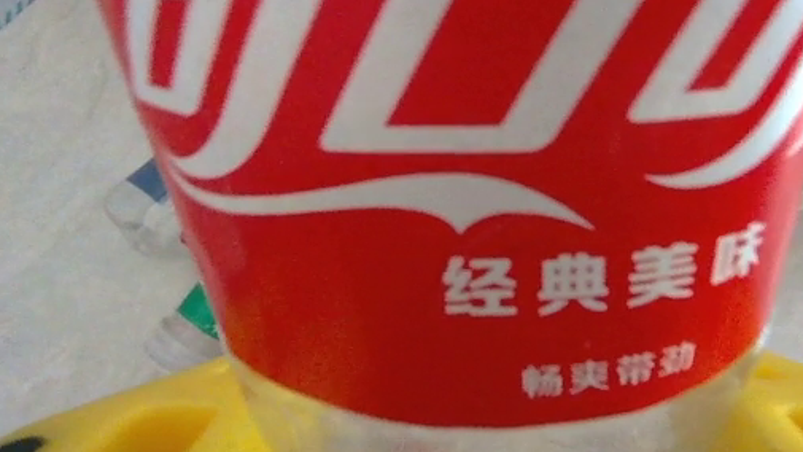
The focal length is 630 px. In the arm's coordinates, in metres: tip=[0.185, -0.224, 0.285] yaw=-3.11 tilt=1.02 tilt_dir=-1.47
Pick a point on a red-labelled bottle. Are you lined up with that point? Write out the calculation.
Red-labelled bottle: pixel (474, 70)
Spot straight below the gripper: (501, 372)
Offset right in the picture: about 0.004 m
Offset up in the picture: about 0.009 m
Picture right, in the arm's axes = (cos(yaw), sin(yaw)) = (cos(-3.11), sin(-3.11)) = (-1.000, -0.032)
Picture up, in the arm's axes = (-sin(yaw), cos(yaw)) = (0.032, -1.000)
Move = offset right * picture right + offset up * picture up = 0.004 * (-1.000, -0.032) + 0.009 * (0.032, -1.000) = (-0.004, -0.009) m
Target = tip + move = (0.185, -0.224) + (-0.004, -0.009) = (0.181, -0.233) m
Distance to move = sqrt((-0.004)^2 + (-0.009)^2) = 0.010 m
Lined up (within 0.02 m)? 0.010 < 0.02, so yes
